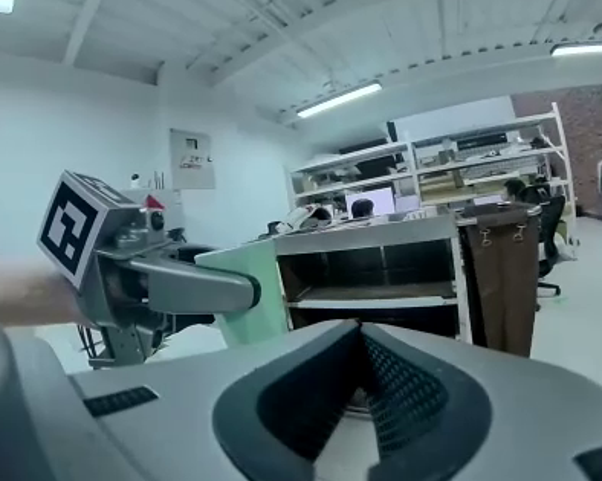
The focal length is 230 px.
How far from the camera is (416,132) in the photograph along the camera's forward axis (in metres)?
4.401

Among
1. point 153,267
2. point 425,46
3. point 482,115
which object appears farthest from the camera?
point 482,115

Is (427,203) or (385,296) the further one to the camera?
(427,203)

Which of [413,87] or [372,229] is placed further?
[413,87]

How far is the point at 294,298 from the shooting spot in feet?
3.545

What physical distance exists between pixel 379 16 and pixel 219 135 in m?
2.076

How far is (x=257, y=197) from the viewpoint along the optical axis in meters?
3.194

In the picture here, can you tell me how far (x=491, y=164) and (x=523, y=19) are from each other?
1812 mm

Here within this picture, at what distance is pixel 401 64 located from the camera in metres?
2.263

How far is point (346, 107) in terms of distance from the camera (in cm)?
341.8

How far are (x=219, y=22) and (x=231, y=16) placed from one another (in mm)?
127

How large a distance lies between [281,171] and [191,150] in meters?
1.687

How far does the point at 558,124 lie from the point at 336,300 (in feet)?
10.378

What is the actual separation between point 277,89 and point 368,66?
1.292 m

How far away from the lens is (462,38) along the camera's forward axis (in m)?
1.592

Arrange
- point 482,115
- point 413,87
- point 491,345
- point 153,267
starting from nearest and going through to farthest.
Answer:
point 153,267
point 491,345
point 413,87
point 482,115

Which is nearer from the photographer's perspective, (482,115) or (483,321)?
(483,321)

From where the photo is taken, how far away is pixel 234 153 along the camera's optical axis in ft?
8.630

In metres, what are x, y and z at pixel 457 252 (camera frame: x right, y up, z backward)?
(0.493, -0.052, -0.627)

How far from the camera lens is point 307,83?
272.2cm

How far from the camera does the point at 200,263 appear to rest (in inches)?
6.61

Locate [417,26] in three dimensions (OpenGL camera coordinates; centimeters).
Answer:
(106.8, 217.9, -153.5)

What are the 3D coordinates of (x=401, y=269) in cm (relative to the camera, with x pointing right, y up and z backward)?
(53.1, -16.8, -116.5)
